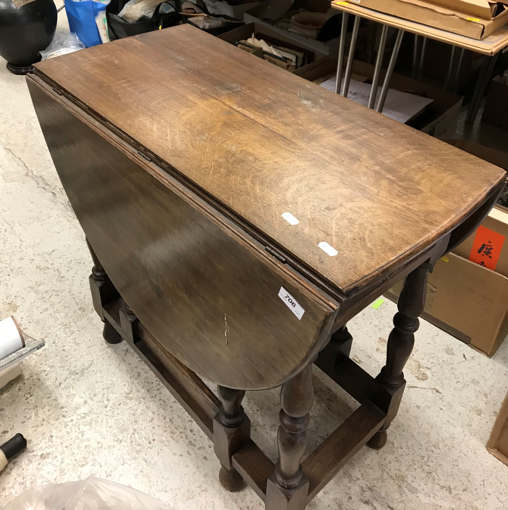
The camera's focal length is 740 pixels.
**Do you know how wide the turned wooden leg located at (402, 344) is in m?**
About 0.06 m.

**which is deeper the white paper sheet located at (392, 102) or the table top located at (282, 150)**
The white paper sheet.

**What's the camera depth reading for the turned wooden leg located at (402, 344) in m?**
About 1.74 m.

